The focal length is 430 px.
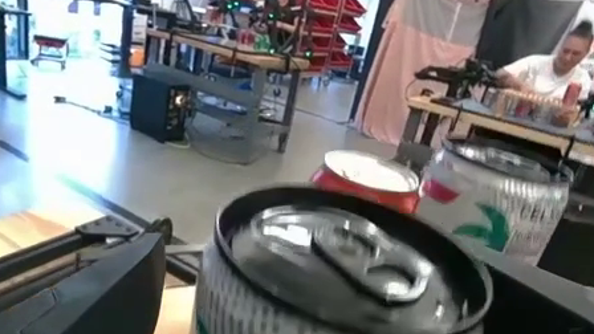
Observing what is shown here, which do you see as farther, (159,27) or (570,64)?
(159,27)

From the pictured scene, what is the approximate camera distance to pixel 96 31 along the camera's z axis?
14.847ft

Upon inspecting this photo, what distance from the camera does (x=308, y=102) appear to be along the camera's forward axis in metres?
5.34

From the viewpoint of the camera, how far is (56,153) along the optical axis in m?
2.90

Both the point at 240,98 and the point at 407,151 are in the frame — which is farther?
the point at 240,98

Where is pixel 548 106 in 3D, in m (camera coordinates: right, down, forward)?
(1.414, -0.338, 2.517)

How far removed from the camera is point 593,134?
2552 mm

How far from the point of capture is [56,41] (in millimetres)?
4322

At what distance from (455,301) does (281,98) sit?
4.00 metres

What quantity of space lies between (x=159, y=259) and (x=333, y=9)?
492.9 centimetres

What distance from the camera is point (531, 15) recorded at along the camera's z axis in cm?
420.1

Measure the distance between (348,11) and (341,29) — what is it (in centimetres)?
21.4

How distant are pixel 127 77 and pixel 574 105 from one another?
151.52 inches

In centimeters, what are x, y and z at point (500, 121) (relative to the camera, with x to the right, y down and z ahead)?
(113.2, -25.3, 247.8)

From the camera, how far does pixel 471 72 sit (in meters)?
2.95

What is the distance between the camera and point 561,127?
8.216ft

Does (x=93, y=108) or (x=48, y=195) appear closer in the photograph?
(x=48, y=195)

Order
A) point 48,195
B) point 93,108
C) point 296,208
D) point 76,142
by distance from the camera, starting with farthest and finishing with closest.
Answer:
1. point 93,108
2. point 76,142
3. point 48,195
4. point 296,208

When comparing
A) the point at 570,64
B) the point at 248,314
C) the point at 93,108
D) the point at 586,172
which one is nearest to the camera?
the point at 248,314

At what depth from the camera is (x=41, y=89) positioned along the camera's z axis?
13.342 feet

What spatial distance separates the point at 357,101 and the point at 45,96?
334.1cm

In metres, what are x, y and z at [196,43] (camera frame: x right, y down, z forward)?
(-0.787, -0.967, 3.347)

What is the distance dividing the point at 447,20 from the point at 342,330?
16.386 feet
